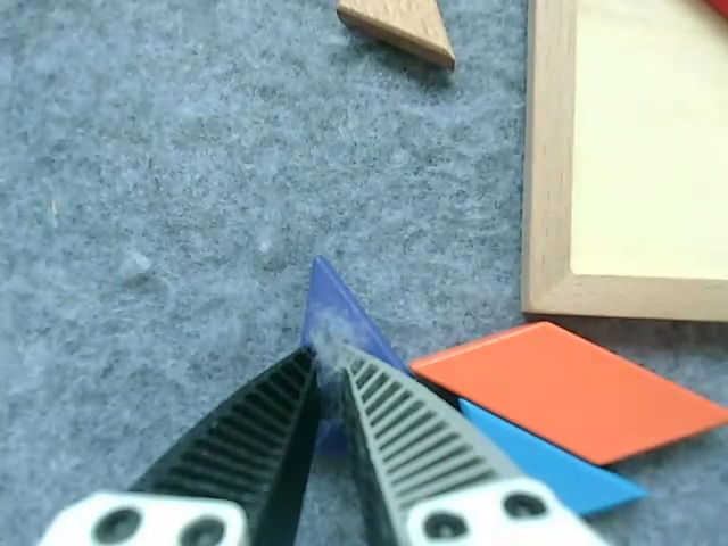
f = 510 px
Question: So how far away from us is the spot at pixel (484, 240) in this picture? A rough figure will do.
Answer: 130 mm or so.

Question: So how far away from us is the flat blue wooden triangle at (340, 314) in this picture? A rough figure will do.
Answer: 126 mm or so.

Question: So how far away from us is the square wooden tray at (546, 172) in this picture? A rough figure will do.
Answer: 122 mm or so.

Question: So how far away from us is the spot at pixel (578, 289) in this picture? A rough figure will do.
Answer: 120 mm or so.

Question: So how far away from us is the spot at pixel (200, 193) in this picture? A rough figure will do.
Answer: 137 mm or so.

